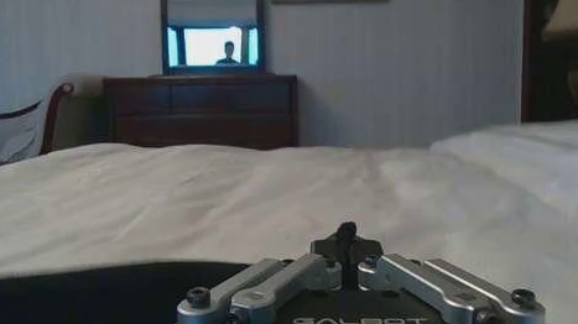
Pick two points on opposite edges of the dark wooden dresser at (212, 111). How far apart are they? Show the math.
Real span ≈ 111.0 cm
Endpoints: (109, 111), (296, 111)
Apparent span = 296 − 109 = 187 px
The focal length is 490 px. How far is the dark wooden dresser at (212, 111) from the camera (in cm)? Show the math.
Distance from the camera = focal length × real span ÷ apparent span = 490 × 111.0 ÷ 187 = 290.9 cm
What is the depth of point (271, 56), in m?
3.357
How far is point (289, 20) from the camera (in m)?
3.336
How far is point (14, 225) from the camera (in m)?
0.609
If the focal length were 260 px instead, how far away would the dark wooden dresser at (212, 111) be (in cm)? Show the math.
Distance from the camera = focal length × real span ÷ apparent span = 260 × 111.0 ÷ 187 = 154.3 cm
